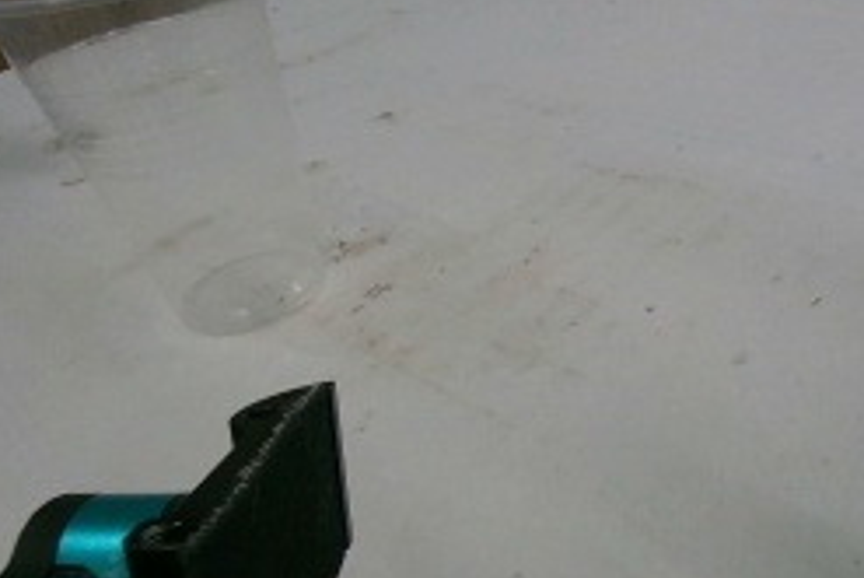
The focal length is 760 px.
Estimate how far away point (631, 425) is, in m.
0.177
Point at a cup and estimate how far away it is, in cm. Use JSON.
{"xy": [134, 50], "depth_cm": 16.8}
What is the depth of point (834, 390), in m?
0.179
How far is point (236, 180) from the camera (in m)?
0.198
